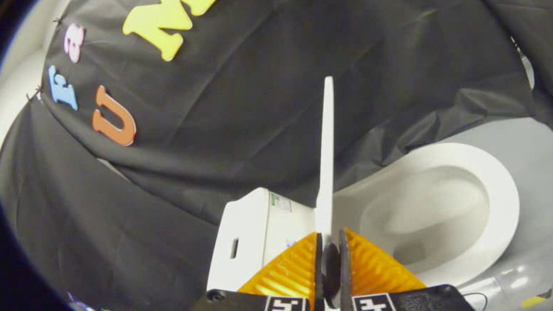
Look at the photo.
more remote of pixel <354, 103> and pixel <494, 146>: Pixel <354, 103>.
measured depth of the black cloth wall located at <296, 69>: 84cm.
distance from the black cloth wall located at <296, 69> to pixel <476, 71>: 76cm.
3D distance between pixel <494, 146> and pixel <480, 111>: 23cm.
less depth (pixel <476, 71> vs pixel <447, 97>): Pixel <476, 71>.
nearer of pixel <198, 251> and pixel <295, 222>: Pixel <295, 222>.
